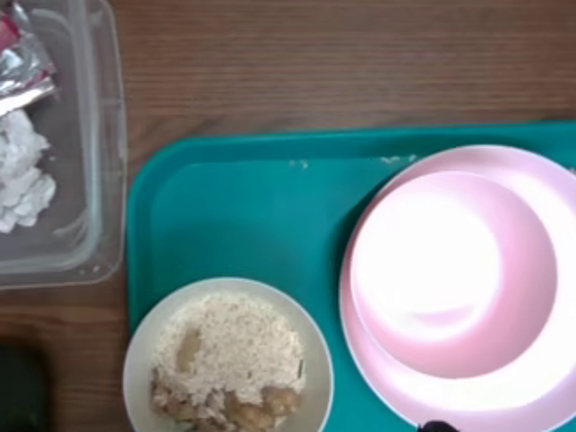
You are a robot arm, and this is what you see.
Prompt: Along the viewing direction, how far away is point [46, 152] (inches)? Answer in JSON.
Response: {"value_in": 13.8}

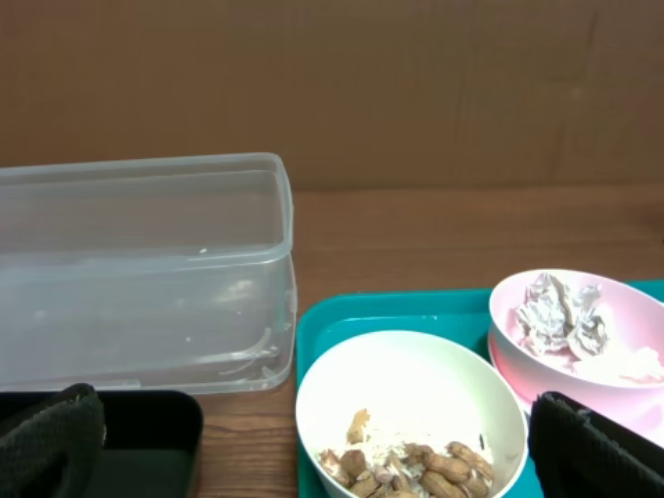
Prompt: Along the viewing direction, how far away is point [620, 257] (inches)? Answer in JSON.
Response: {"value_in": 18.3}

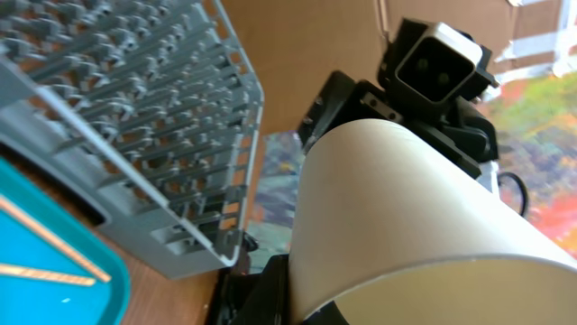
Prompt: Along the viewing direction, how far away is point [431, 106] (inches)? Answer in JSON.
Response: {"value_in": 9.0}

